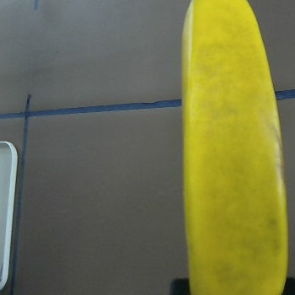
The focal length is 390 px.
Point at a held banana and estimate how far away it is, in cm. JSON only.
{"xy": [236, 159], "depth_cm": 11.6}
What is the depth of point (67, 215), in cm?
62.6
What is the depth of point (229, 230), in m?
0.11
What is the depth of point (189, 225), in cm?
11.9
